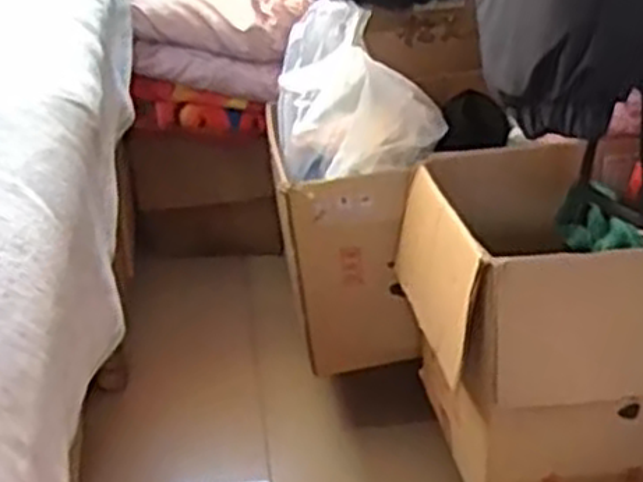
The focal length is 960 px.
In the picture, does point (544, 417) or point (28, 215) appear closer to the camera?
point (28, 215)

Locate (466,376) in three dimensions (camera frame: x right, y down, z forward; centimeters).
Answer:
(13.6, 12.7, 90.5)

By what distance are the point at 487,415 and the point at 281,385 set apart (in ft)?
1.58

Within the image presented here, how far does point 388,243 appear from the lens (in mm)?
1138

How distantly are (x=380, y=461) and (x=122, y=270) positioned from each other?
48.1cm

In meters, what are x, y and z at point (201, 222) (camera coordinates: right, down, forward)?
(-0.206, -0.033, 1.642)

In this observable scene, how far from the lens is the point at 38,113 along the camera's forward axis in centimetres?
80.9

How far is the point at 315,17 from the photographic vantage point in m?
1.19

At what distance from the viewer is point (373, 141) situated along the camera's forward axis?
112.9cm

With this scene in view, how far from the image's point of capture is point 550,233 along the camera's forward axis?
113.1 centimetres

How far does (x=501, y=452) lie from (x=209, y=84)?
0.77 m

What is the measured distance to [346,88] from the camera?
111.6 centimetres

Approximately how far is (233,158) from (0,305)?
0.98 meters

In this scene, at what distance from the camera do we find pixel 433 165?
42.36 inches

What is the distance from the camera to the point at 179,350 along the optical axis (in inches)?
67.84

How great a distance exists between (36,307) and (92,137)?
11.92 inches

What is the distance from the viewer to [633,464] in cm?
94.0

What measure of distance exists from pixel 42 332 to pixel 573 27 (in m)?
0.38

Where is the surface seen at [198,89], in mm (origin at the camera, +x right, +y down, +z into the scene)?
(-188, -232, 1459)
